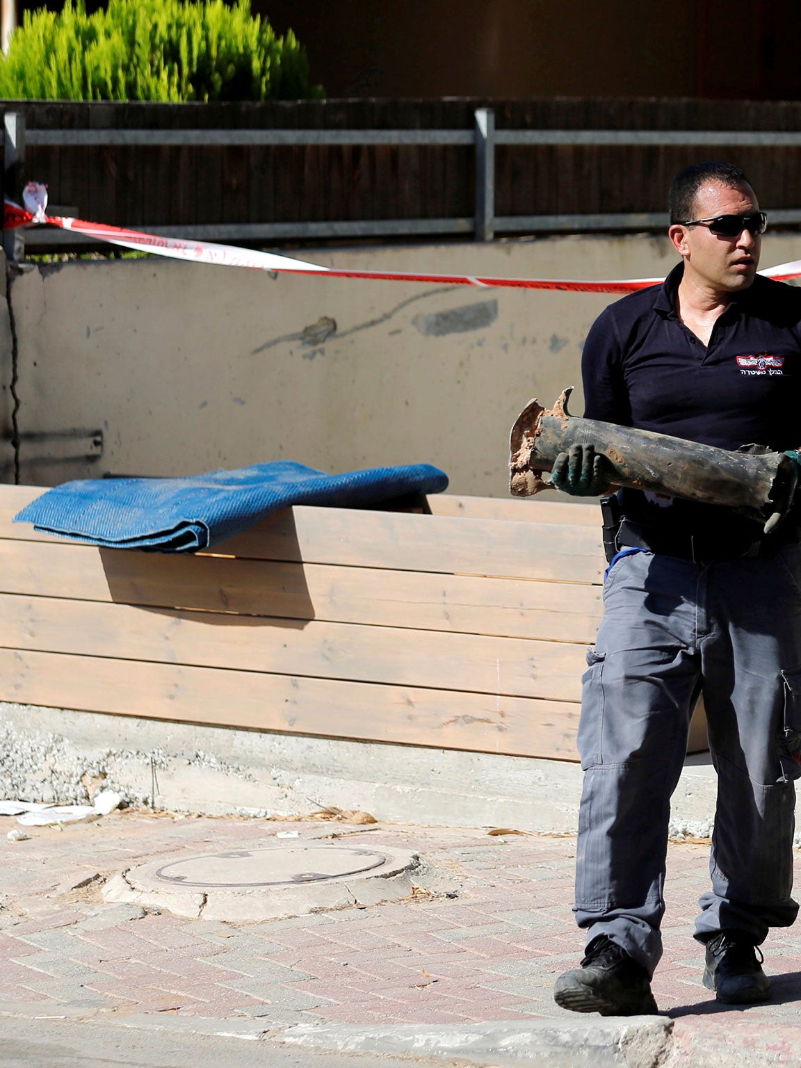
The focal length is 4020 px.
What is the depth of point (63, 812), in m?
13.055
